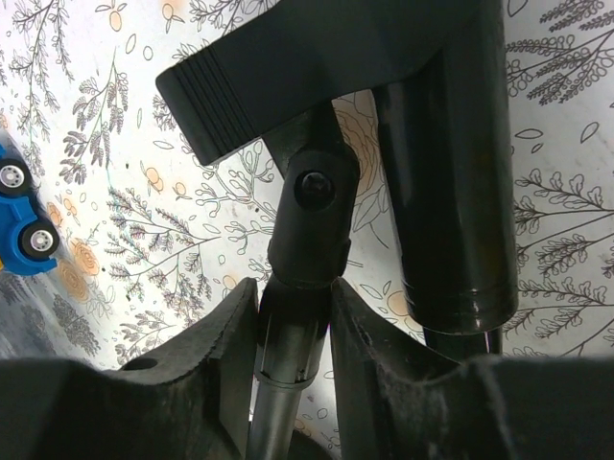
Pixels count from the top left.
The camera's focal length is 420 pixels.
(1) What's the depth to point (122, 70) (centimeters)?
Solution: approx. 19.7 centimeters
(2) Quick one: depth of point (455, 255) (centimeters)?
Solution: approx. 10.7 centimeters
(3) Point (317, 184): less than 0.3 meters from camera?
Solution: yes
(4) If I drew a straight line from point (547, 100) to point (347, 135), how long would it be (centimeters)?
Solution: approx. 6.2 centimeters
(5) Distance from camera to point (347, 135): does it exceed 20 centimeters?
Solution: no
